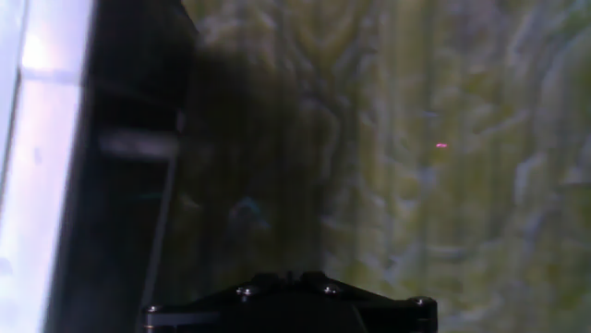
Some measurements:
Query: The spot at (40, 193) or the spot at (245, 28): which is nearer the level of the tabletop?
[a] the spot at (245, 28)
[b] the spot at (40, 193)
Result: a
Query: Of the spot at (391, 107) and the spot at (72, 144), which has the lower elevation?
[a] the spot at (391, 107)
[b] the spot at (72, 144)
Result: a
